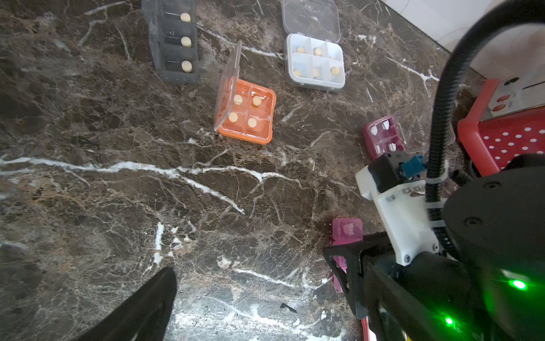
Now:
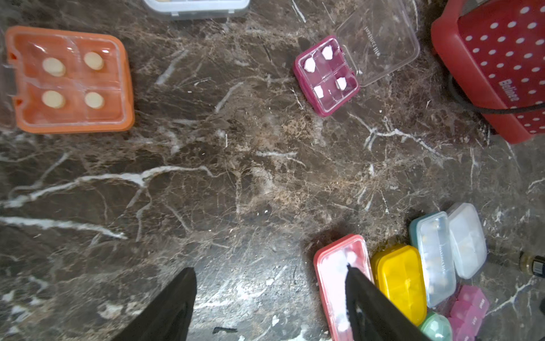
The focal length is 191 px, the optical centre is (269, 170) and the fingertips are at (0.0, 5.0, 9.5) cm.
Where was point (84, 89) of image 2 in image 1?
[248, 115]
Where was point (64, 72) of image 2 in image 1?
[241, 103]
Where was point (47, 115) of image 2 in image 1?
[227, 125]
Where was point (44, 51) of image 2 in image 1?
[235, 90]
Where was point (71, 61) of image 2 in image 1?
[246, 98]
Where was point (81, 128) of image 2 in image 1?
[242, 136]
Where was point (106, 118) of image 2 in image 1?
[255, 134]
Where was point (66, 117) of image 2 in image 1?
[237, 128]
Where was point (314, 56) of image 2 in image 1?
[377, 125]
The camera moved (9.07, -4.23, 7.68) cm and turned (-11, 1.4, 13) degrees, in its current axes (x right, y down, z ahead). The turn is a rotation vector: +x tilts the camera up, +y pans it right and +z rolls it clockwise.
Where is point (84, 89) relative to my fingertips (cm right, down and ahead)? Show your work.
In image 1: (248, 115)
Lens distortion: small
With the camera's turn undone = (248, 115) rotated by (11, -1.4, -13) degrees = (224, 80)
Disparity in x = 224 - 84 = 140 px
Pixels from centre = 224 - 269 = -45 px
Depth = (focal length · move right - pixels from centre · move ahead) / disparity = (191 · 9.07 - (-45) · 7.68) / 140 = (1732.37 - (-345.6)) / 140 = 2077.97 / 140 = 14.8 cm
Right of the camera ≈ -14.4 cm
Down from the camera ≈ -5.9 cm
From the fingertips = (right, down, depth) - fingertips = (-14.4, -5.9, 14.8) - (0.0, 5.0, 9.5) = (-14.4, -10.9, 5.3) cm
If I closed now, would that point be between the fingertips? no
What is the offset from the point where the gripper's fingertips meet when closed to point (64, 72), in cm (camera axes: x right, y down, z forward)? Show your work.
In image 1: (241, 103)
Lens distortion: small
With the camera's turn undone = (241, 103) rotated by (11, -1.4, -13) degrees = (213, 68)
Disparity in x = 213 - 64 = 149 px
Pixels from centre = 213 - 269 = -56 px
Depth = (focal length · move right - pixels from centre · move ahead) / disparity = (191 · 9.07 - (-56) · 7.68) / 149 = (1732.37 - (-430.08)) / 149 = 2162.45 / 149 = 14.5 cm
Right of the camera ≈ -15.6 cm
Down from the camera ≈ -7.0 cm
From the fingertips = (right, down, depth) - fingertips = (-15.6, -7.0, 14.5) - (0.0, 5.0, 9.5) = (-15.6, -12.0, 5.0) cm
If I closed now, would that point be between the fingertips? no
